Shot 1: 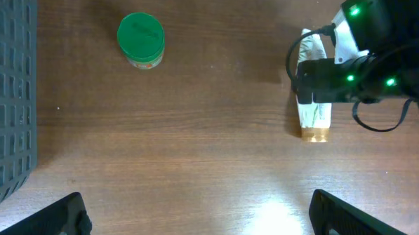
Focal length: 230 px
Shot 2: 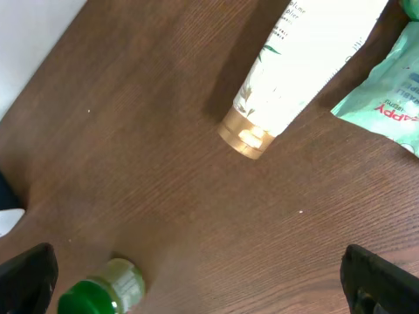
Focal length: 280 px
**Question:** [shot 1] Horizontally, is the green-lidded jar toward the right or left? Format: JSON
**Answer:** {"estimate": "left"}

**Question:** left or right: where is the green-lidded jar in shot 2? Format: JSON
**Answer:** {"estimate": "left"}

